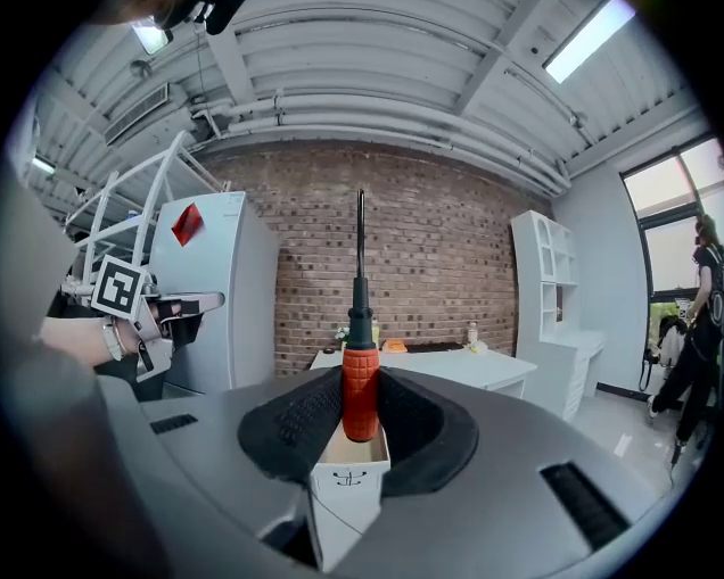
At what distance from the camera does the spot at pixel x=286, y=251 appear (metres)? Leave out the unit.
1.146
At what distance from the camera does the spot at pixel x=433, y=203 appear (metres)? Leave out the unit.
1.269
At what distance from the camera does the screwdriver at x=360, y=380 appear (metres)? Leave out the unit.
0.100
